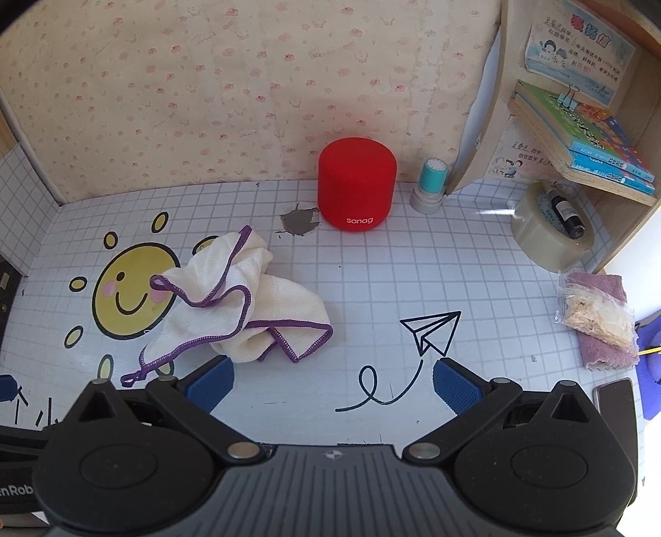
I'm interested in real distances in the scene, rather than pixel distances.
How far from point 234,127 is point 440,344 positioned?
306 mm

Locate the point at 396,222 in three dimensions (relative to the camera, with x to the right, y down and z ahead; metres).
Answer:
(0.070, -0.072, 0.334)

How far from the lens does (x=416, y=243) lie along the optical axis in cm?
32.0

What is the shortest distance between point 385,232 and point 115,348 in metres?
0.308

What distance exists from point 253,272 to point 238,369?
0.085 meters

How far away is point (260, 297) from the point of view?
23.6cm

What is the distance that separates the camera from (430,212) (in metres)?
0.339

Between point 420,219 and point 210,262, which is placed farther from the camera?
point 420,219

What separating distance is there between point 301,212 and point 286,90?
13.7 cm

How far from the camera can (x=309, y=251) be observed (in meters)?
0.311

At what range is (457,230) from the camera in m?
0.332

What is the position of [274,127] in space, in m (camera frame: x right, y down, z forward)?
(-0.063, -0.171, 0.294)

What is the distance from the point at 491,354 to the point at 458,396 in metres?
0.181

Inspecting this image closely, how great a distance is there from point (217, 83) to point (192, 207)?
0.155 metres

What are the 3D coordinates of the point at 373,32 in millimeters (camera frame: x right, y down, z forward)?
(35, -223, 200)

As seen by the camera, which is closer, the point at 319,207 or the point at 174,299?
the point at 174,299

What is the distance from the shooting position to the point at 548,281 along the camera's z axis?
0.980 ft

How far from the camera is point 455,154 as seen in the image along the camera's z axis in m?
0.324

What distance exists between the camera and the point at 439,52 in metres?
0.212

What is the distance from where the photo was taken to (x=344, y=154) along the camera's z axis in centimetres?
27.4

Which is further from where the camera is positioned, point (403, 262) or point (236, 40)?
point (403, 262)
